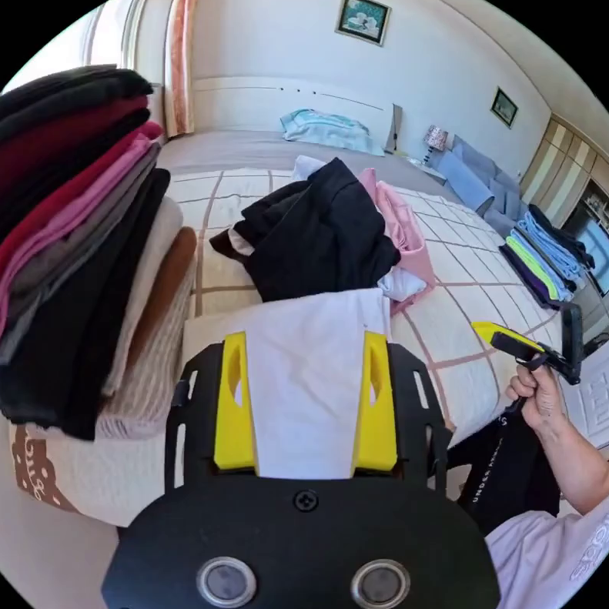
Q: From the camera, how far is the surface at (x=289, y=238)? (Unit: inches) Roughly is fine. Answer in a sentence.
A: The surface at (x=289, y=238) sits about 13 inches away.
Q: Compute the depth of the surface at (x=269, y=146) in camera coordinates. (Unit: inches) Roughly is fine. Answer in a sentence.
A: That's 41 inches.
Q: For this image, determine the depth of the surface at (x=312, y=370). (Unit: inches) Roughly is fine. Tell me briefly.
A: Maybe 9 inches.
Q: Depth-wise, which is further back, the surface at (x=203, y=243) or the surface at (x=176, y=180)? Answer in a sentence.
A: The surface at (x=176, y=180) lies farther out.
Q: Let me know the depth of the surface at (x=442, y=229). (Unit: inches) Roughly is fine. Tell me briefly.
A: Depth: 26 inches.
